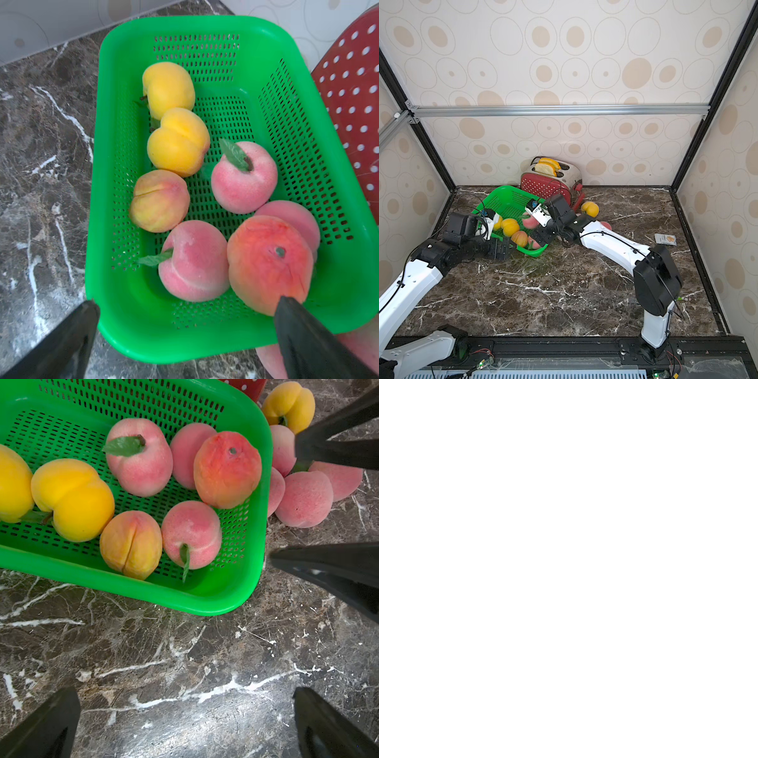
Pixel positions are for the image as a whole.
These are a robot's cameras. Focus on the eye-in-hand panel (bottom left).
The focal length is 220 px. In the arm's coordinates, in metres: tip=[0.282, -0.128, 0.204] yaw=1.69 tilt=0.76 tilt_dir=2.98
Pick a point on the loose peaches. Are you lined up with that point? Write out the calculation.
Loose peaches: pixel (304, 500)
Where the gripper would land if lowered vertically: (145, 654)
Error right in the image ≈ 0.207 m
Error up in the image ≈ 0.191 m
Image right, in the arm's axes = (cos(yaw), sin(yaw)) = (cos(1.69), sin(1.69)) = (-0.119, 0.993)
Image up, in the arm's axes = (-sin(yaw), cos(yaw)) = (-0.993, -0.119)
Move = error right × image right + error up × image up = 0.207 × (-0.119, 0.993) + 0.191 × (-0.993, -0.119) = (-0.214, 0.183) m
New position = tip + move = (0.282, -0.128) + (-0.214, 0.183) = (0.068, 0.055) m
Distance to move = √((-0.214)² + 0.183²) = 0.282 m
Lined up (within 0.02 m)? 0.282 ≥ 0.02, so no
